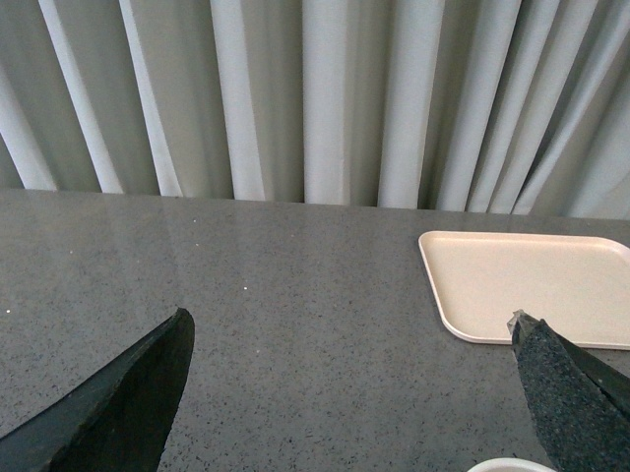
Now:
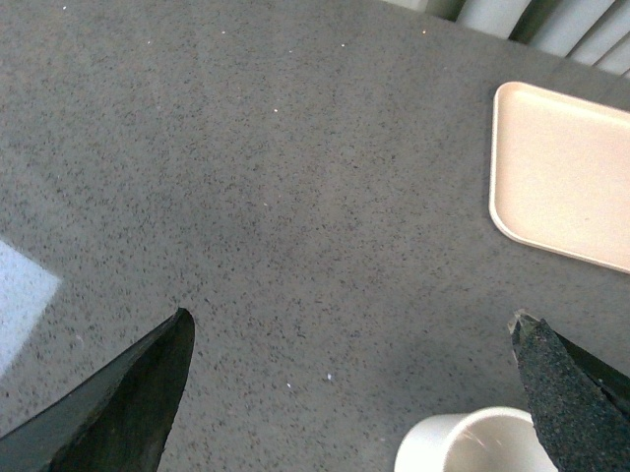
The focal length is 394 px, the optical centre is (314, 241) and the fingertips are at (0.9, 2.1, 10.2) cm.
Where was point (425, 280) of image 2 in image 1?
[406, 394]
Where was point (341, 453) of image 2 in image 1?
out of view
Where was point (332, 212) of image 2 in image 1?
[307, 355]
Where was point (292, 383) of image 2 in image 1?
out of view
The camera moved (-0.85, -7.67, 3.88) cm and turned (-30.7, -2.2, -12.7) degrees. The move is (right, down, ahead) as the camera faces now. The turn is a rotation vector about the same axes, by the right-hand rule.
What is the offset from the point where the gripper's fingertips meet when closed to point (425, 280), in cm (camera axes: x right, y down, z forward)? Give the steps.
Same point in image 1: (406, 394)
Lens distortion: small
With the camera's turn undone = (406, 394) rotated by (30.7, 2.2, 12.7) degrees = (405, 194)
Shift in y = 194 − 280 = -86 px
Pixels from centre = 194 − 241 = -47 px
Depth = (focal length × move down − pixels from centre × move ahead) ÷ shift = (394 × (-7.67) − (-47) × 3.88) ÷ (-86) = (-3021.98 − (-182.36)) ÷ (-86) = -2839.62 ÷ (-86) = 33.0 cm
Right of the camera = (x − centre x) × depth ÷ focal length = (425 − 314) × 33.0 ÷ 394 = 9.3 cm
Down from the camera = (y − centre y) × depth ÷ focal length = (280 − 241) × 33.0 ÷ 394 = 3.3 cm
From the fingertips = (right, down, depth) − fingertips = (9.3, 3.3, 33.0) − (0.9, 2.1, 10.2) = (8.4, 1.2, 22.8) cm
Between the fingers? no
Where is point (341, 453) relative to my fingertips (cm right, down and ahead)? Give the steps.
Same point in image 1: out of view, so can't triangulate
Depth by eye ≈ 27.6 cm
Right of the camera = (x − centre x) × depth ÷ focal length = (341 − 314) × 27.6 ÷ 394 = 1.9 cm
Down from the camera = (y − centre y) × depth ÷ focal length = (453 − 241) × 27.6 ÷ 394 = 14.9 cm
From the fingertips = (right, down, depth) − fingertips = (1.9, 14.9, 27.6) − (0.9, 2.1, 10.2) = (1.0, 12.8, 17.4) cm
Between the fingers? no
